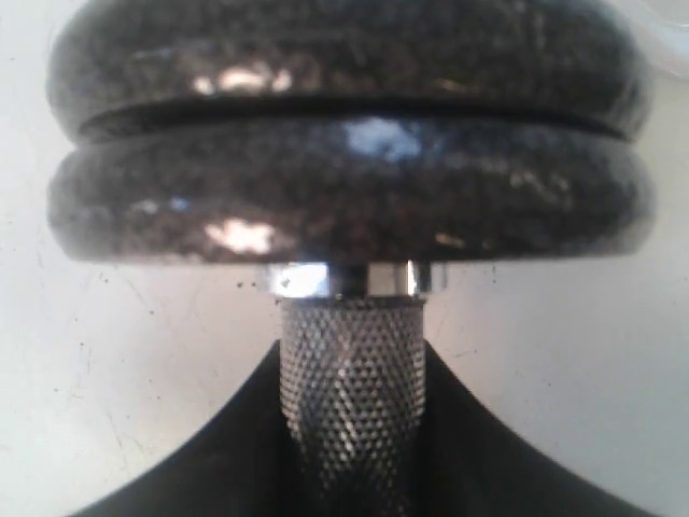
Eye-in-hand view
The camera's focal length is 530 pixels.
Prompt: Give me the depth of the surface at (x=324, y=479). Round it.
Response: About 8cm.

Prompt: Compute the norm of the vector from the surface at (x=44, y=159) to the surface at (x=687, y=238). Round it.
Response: About 19cm.

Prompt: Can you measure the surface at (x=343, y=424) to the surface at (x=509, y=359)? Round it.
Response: About 9cm.

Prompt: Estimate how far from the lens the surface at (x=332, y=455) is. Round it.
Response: About 8cm.

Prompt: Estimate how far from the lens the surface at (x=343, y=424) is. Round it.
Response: About 8cm.

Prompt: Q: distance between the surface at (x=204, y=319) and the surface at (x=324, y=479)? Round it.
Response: About 8cm.

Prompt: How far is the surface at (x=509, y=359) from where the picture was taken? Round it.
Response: About 15cm.

